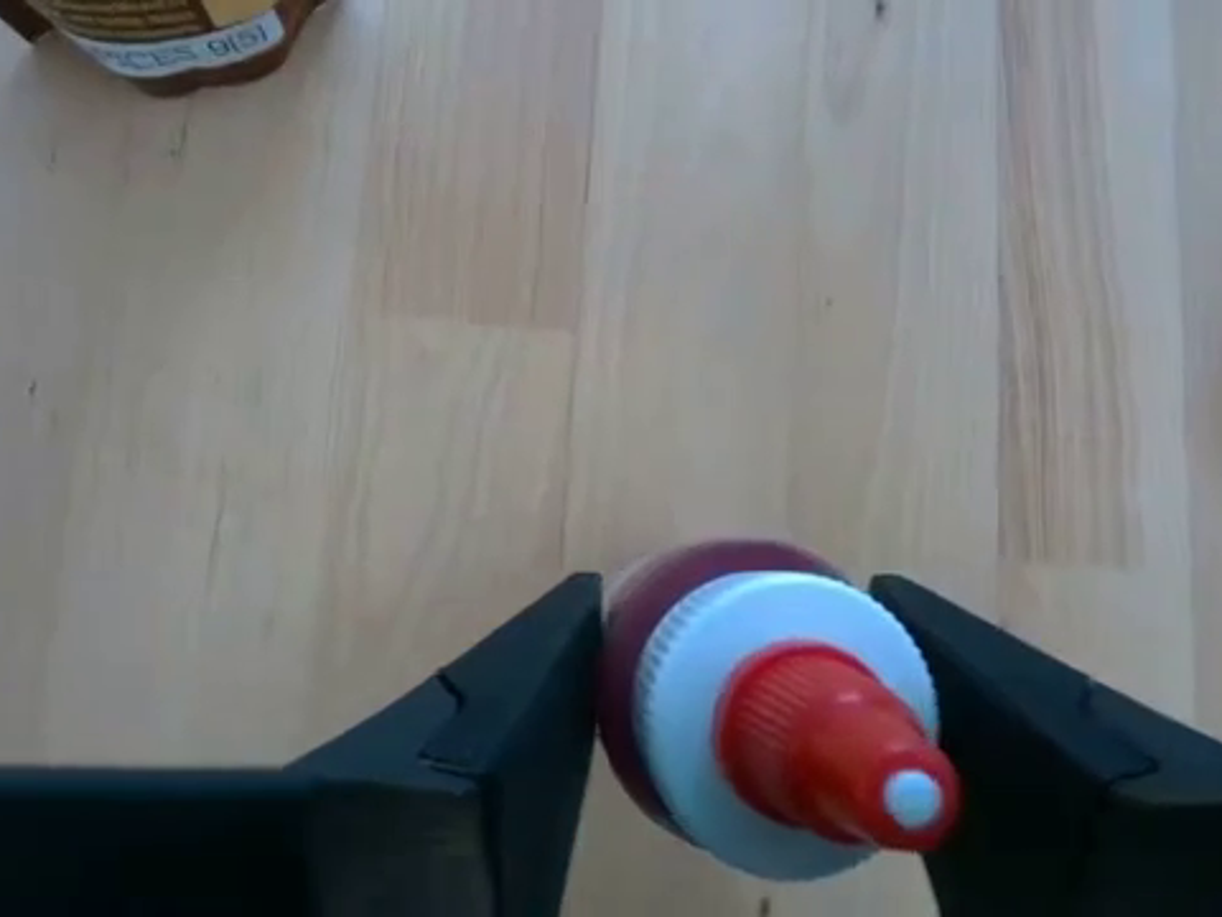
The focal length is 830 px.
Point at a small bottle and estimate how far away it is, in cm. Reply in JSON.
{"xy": [765, 678], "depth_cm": 7.4}
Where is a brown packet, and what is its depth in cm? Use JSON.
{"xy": [182, 47], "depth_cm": 15.6}
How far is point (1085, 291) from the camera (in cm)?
19.1
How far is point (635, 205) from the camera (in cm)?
17.8
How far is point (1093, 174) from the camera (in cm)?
19.5
